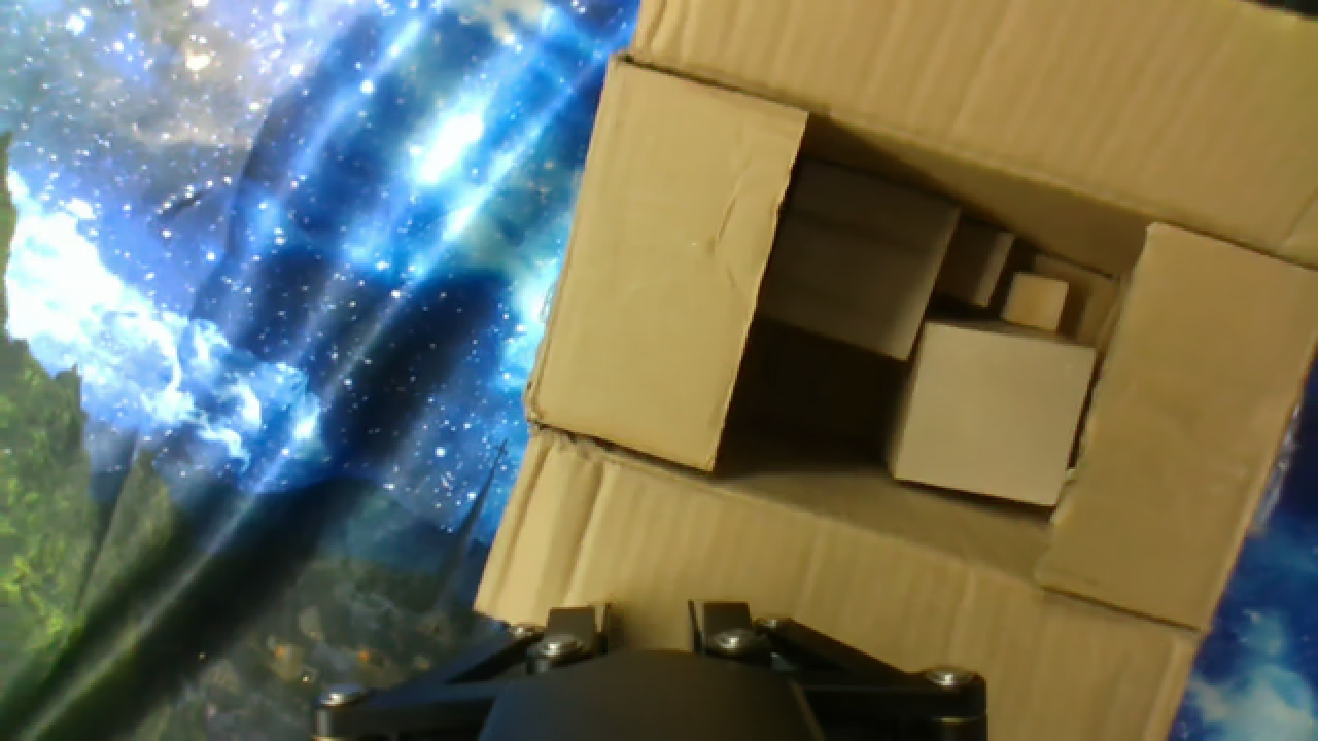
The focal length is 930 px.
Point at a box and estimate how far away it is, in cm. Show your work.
Pixel: (981, 441)
Edge pixels: (969, 491), (1011, 328)
Size in the image = √((1011 − 969)² + (491 − 328)²) = 168 px
Physical size ≈ 6.0 cm
Distance from the camera = focal length × physical size ÷ size in the image = 930 × 6.0 ÷ 168 = 33.2 cm
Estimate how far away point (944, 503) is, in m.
0.33
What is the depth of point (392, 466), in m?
0.42
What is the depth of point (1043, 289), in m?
0.37
